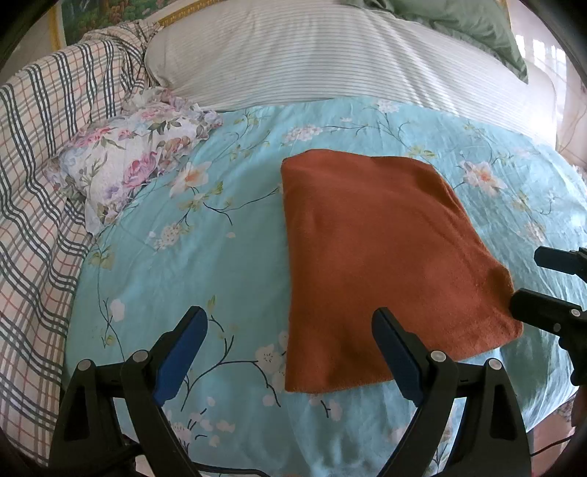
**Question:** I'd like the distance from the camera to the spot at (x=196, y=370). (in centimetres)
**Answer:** 17.9 centimetres, roughly.

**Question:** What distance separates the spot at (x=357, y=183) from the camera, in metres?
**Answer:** Approximately 0.264 metres.

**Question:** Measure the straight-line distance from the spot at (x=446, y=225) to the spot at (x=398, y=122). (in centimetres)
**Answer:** Approximately 33.4 centimetres.

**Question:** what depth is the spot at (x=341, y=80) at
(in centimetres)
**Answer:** Its depth is about 43.7 centimetres.

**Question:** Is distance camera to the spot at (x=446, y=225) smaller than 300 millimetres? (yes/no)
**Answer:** yes

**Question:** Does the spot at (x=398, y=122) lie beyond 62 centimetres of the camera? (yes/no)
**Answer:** no

